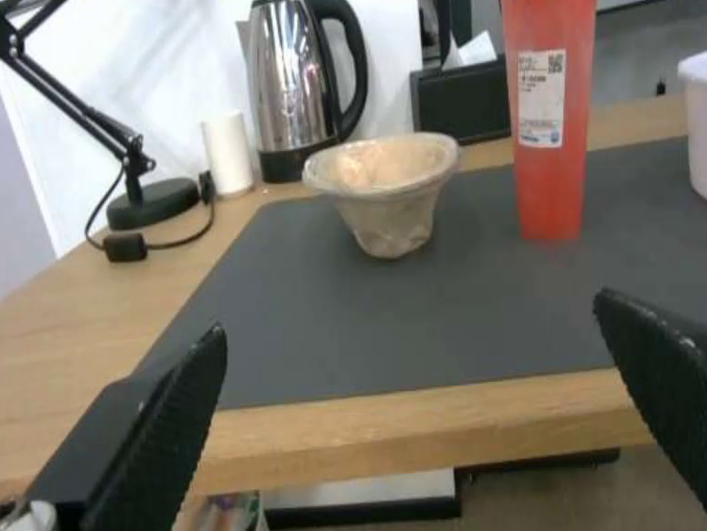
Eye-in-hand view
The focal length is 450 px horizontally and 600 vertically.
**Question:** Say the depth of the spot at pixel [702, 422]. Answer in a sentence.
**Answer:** The spot at pixel [702, 422] appears at a camera distance of 7.7 cm.

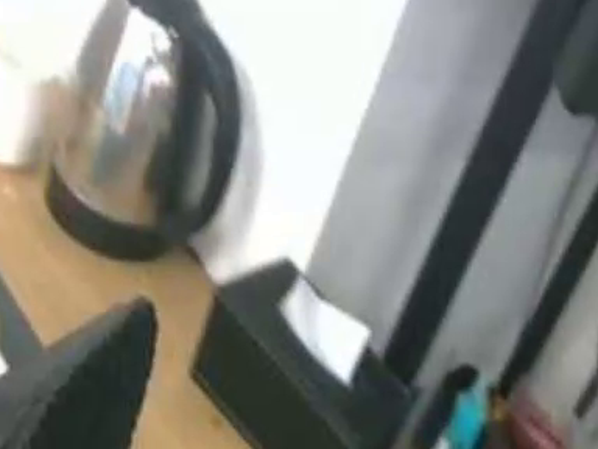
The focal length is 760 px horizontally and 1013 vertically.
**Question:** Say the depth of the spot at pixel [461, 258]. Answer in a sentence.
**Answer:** The spot at pixel [461, 258] appears at a camera distance of 89.4 cm.

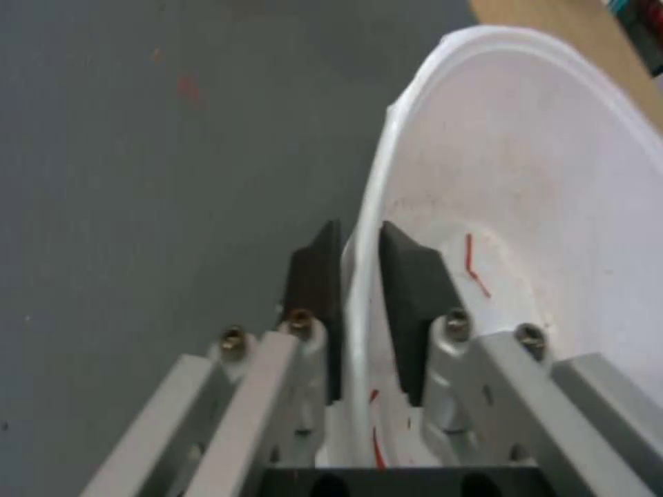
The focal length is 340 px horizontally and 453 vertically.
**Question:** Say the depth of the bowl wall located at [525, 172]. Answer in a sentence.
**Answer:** The bowl wall located at [525, 172] appears at a camera distance of 18.7 cm.

